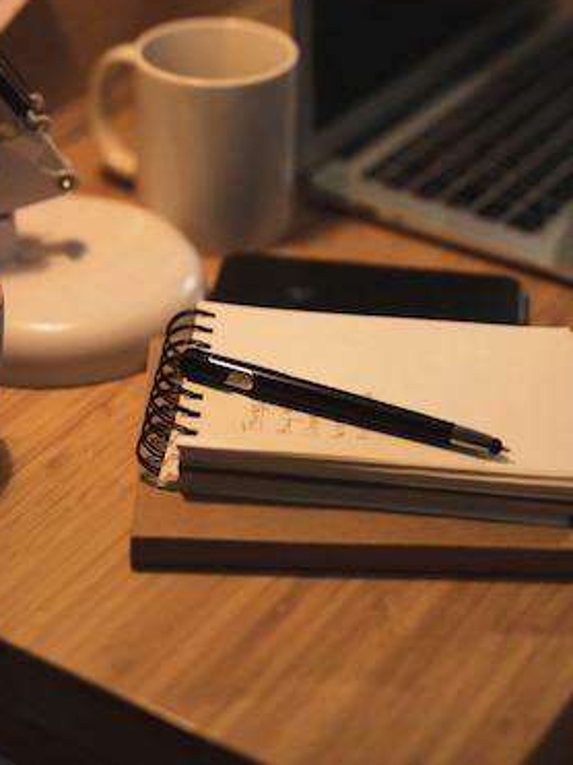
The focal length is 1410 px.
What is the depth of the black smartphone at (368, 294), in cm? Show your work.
Edge pixels: (217, 276), (527, 304)
Physical size parallel to the image plane ~ 20.9 cm
Size in the image = sqrt((527 - 217)**2 + (304 - 276)**2) = 311 px
Depth = focal length * physical size / size in the image = 1410 * 20.9 / 311 = 94.8 cm
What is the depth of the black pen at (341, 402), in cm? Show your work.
Edge pixels: (178, 361), (502, 453)
Physical size parallel to the image plane ~ 18.5 cm
Size in the image = sqrt((502 - 178)**2 + (453 - 361)**2) = 337 px
Depth = focal length * physical size / size in the image = 1410 * 18.5 / 337 = 77.4 cm
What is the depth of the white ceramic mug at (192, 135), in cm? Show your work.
Edge pixels: (216, 16), (216, 256)
Physical size parallel to the image plane ~ 17.1 cm
Size in the image = 256 - 16 = 240 px
Depth = focal length * physical size / size in the image = 1410 * 17.1 / 240 = 100.5 cm
